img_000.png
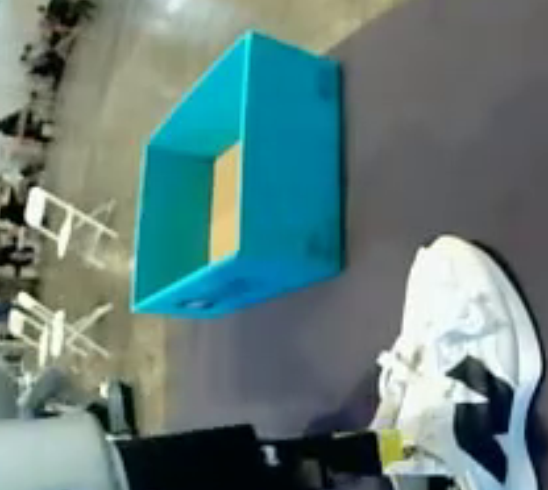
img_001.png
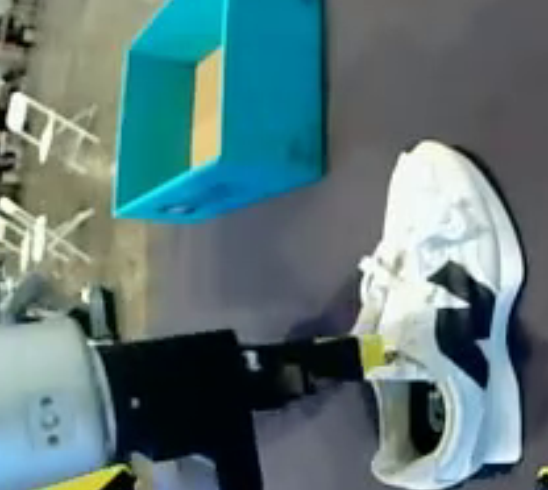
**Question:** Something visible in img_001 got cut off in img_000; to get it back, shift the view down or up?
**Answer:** Down

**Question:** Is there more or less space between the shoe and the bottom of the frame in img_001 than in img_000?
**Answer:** More

